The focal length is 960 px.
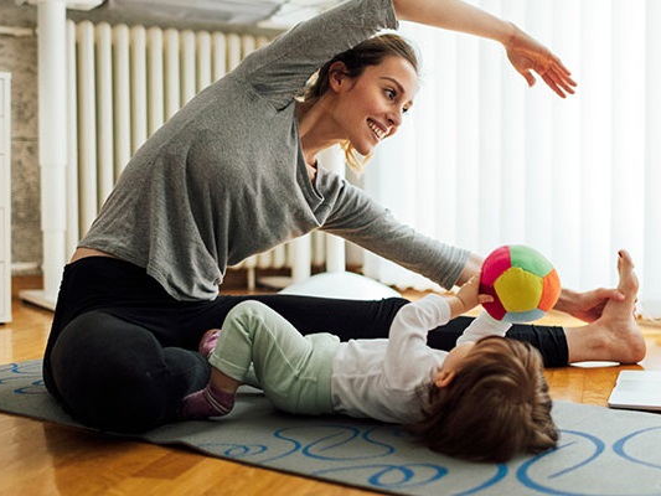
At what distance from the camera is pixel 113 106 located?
3.32m

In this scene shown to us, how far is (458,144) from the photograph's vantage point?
316cm

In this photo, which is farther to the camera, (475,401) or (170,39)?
(170,39)

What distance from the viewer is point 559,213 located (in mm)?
2794

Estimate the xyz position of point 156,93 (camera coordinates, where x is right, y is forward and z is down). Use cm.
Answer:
(-59, 327, -52)

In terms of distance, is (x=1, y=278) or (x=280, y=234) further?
(x=1, y=278)

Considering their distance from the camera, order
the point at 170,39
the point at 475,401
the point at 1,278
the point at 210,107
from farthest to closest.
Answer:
the point at 170,39 > the point at 1,278 > the point at 210,107 > the point at 475,401

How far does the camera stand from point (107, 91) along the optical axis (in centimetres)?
320

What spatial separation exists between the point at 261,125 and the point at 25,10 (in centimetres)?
207

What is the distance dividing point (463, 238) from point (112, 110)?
125cm

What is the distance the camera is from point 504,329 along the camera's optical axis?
61.2 inches

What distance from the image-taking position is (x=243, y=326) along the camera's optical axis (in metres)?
1.44

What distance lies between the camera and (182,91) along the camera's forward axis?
3.36 m

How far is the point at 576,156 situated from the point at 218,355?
1.64 metres

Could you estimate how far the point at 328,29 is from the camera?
5.01ft

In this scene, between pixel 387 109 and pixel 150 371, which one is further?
pixel 387 109

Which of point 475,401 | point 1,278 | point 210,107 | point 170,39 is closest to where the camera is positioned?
point 475,401

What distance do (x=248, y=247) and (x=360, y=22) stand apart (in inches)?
16.5

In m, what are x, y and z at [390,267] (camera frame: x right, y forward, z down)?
(0.21, 3.47, 0.07)

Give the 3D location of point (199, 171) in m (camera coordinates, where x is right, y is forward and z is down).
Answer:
(-0.21, 1.52, -0.12)

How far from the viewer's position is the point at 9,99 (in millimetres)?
2703

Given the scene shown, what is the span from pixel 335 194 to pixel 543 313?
0.48 m

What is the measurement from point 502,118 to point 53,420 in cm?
186
